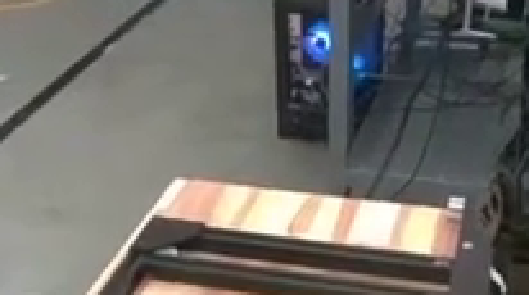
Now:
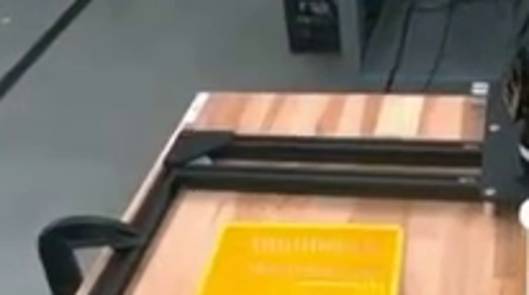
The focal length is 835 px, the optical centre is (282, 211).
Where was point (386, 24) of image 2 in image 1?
[375, 119]
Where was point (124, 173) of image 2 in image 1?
[96, 246]
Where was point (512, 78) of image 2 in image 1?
[486, 201]
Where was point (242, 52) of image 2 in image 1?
[230, 132]
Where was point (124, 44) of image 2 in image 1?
[115, 113]
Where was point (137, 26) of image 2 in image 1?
[130, 97]
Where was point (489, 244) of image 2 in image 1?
out of view
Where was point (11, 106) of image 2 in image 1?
out of view
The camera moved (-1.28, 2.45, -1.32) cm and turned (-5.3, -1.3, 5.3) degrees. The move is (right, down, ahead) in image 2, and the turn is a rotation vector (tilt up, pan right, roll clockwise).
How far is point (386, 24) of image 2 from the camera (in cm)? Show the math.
In image 1: (375, 119)
Lens distortion: small
Without the rotation = (375, 119) rotated by (5.3, 1.3, -5.3) degrees = (383, 30)
Parallax in y = 30 - 24 = 6 px, too small to triangulate
Estimated depth: about 299.6 cm
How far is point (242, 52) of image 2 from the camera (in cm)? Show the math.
In image 1: (230, 132)
Lens distortion: small
Without the rotation = (230, 132) rotated by (5.3, 1.3, -5.3) degrees = (238, 58)
Parallax in y = 58 - 52 = 6 px, too small to triangulate
Estimated depth: about 309.8 cm
